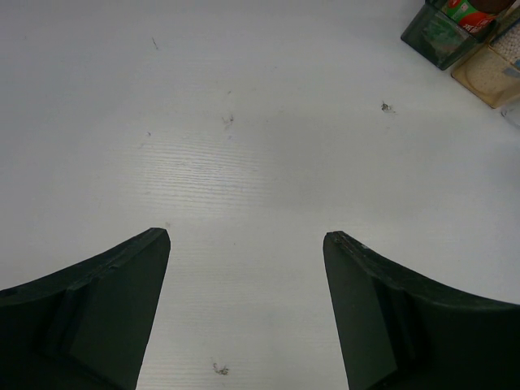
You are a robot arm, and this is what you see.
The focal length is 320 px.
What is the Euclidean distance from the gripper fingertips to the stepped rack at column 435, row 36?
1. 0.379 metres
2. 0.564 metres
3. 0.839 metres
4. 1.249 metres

1

